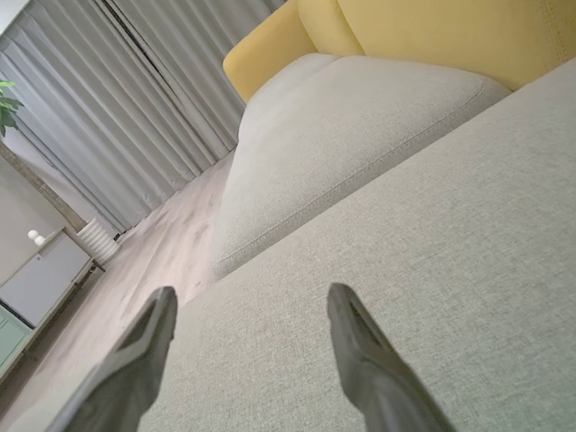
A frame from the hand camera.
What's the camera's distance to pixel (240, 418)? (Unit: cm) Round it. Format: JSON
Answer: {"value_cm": 24}
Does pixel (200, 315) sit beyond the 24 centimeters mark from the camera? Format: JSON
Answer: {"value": true}
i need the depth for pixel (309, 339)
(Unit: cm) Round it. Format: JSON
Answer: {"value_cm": 27}
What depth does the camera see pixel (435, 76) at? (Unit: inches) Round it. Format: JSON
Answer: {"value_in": 28}
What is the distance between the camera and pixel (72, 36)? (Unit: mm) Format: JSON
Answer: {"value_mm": 3415}
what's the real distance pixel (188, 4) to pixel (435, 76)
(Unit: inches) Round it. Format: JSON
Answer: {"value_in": 130}
